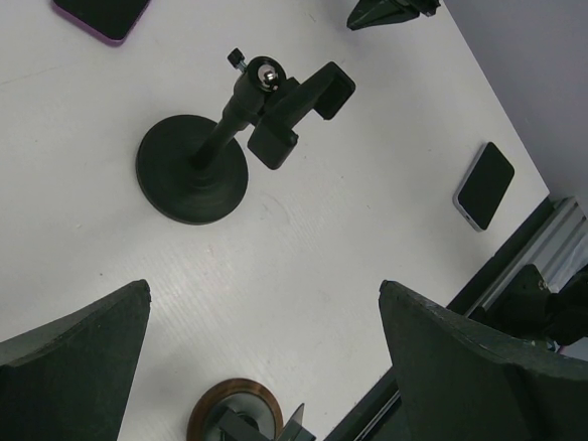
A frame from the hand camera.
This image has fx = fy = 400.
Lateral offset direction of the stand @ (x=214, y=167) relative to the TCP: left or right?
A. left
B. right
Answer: A. left
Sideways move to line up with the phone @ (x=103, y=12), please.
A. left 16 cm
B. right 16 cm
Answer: A. left 16 cm
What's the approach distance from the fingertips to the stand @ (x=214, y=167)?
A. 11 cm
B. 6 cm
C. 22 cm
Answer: C. 22 cm
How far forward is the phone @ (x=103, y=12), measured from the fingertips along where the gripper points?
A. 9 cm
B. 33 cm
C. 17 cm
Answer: B. 33 cm
